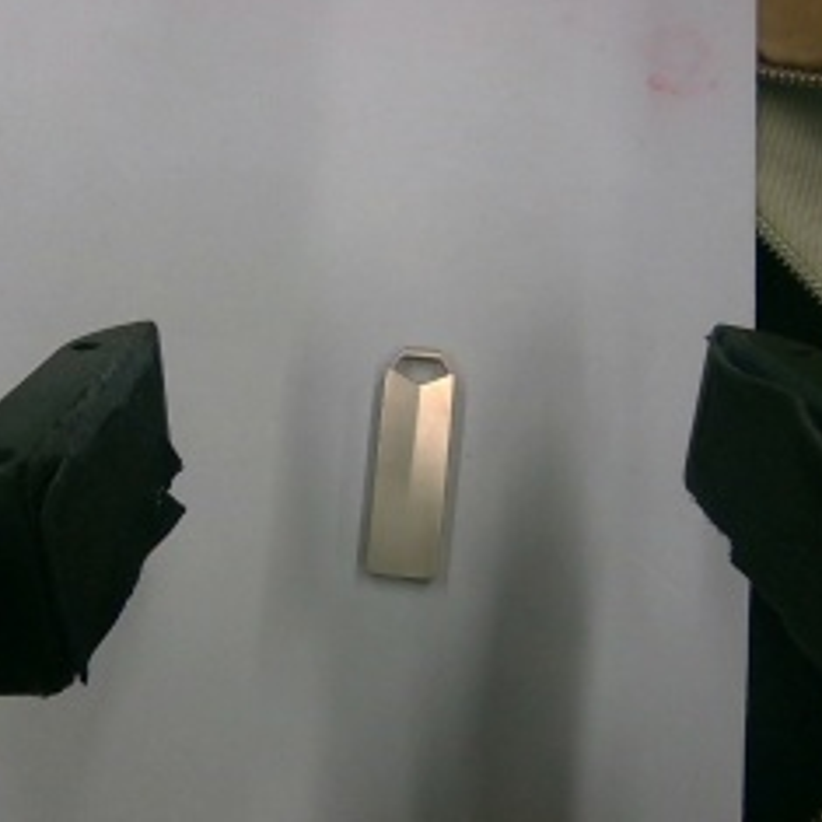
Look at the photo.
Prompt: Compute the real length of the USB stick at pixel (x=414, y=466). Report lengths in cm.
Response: Maybe 3.9 cm.

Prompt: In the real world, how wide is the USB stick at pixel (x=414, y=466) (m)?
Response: Around 0.014 m across.

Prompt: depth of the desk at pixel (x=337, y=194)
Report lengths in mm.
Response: The depth is 137 mm.

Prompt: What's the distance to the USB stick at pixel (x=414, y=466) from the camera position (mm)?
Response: Estimated at 129 mm.

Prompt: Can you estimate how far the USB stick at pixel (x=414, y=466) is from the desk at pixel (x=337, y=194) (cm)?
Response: About 5.1 cm, straight-line.

